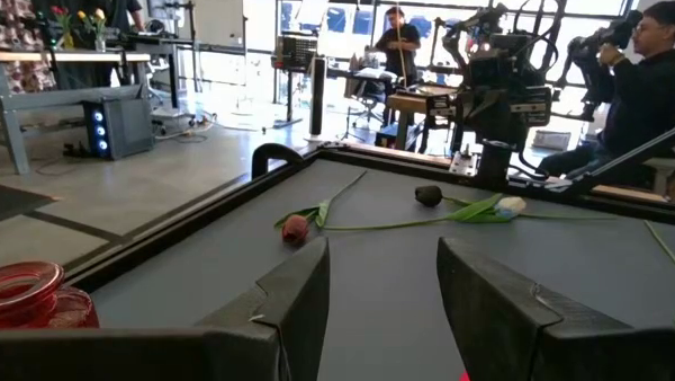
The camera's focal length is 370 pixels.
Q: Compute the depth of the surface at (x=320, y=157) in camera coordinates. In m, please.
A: 0.822 m
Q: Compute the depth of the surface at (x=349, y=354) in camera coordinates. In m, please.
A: 0.303 m
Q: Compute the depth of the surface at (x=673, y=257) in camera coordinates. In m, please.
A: 0.494 m
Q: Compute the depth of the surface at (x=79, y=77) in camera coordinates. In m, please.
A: 3.124 m
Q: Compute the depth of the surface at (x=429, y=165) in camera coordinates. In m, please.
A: 0.798 m
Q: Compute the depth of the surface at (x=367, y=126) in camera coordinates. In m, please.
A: 4.675 m
